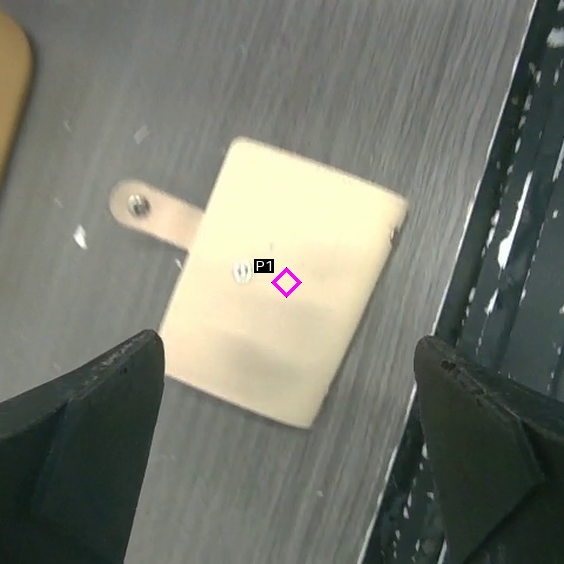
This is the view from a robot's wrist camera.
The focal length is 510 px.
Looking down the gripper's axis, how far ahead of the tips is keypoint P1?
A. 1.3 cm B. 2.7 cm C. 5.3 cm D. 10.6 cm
C. 5.3 cm
